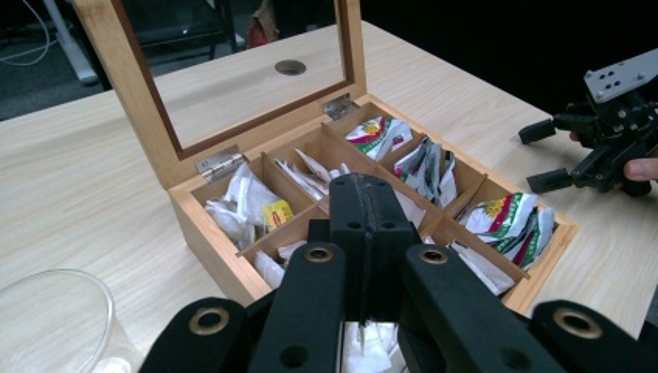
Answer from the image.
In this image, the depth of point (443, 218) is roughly 261 millimeters.
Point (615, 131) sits 352 millimeters from the camera.
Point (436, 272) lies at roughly 68 millimeters from the camera.
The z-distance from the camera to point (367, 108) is 360 millimeters.
